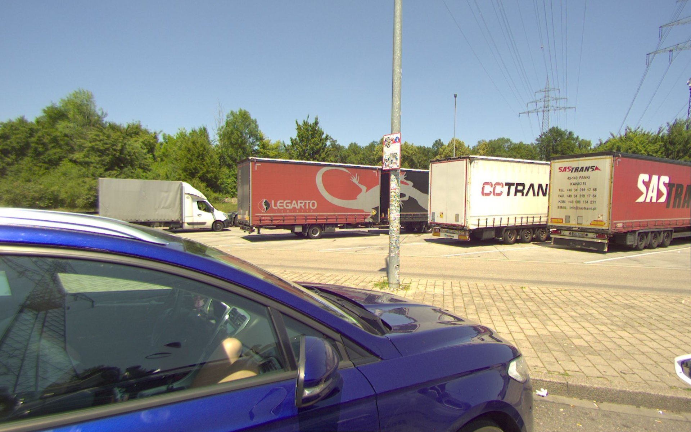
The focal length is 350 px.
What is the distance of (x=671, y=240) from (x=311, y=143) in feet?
112

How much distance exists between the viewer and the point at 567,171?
1552cm

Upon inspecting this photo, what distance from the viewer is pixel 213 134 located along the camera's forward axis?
45.3 m

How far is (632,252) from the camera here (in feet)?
46.6

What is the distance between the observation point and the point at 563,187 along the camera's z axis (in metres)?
15.7

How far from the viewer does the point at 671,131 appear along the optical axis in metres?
35.6

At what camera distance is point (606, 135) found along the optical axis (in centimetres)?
3846

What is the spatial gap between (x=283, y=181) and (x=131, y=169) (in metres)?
26.8

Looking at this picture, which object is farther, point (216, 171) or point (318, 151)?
point (318, 151)

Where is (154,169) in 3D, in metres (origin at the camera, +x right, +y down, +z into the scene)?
(-20.14, -4.90, 36.93)

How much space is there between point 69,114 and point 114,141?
810cm

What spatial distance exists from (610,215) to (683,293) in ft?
31.9

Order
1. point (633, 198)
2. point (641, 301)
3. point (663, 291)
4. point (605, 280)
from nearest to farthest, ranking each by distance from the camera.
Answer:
point (641, 301), point (663, 291), point (605, 280), point (633, 198)

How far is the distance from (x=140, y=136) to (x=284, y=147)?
57.5ft

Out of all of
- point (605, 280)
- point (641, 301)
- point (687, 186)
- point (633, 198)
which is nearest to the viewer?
point (641, 301)

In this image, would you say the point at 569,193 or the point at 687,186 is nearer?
the point at 569,193

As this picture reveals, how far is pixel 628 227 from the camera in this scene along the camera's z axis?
51.0 ft

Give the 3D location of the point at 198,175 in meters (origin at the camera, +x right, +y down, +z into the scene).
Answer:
(-16.03, -4.41, 37.94)

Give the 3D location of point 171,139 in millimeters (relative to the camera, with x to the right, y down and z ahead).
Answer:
(-21101, -9054, 42413)

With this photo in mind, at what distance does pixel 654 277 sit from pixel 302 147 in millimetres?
38411

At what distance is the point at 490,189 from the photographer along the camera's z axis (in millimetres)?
16638

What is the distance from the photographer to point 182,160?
120 ft

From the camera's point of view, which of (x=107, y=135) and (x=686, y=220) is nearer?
(x=686, y=220)
